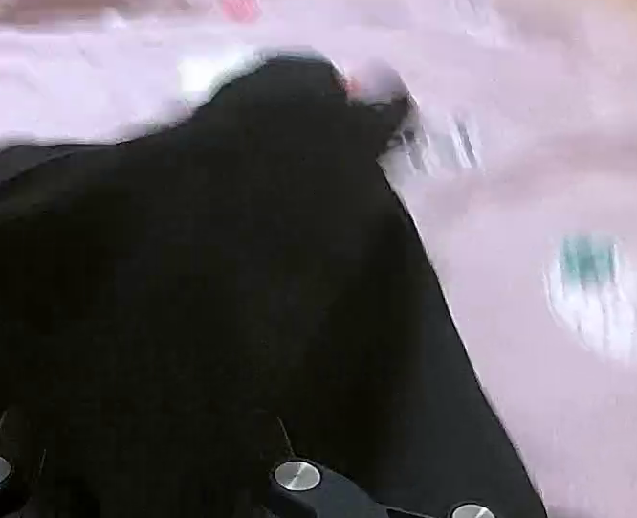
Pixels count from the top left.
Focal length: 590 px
From the viewpoint of this shot, is the spot at pixel (472, 11) under 0.4 m away?

no

Can you tell me which is farther away, the spot at pixel (117, 451) or the spot at pixel (458, 33)?

The farther one is the spot at pixel (458, 33).

I want to know how far the spot at pixel (552, 497) is from the camera. Use meters.

0.168 m, roughly.

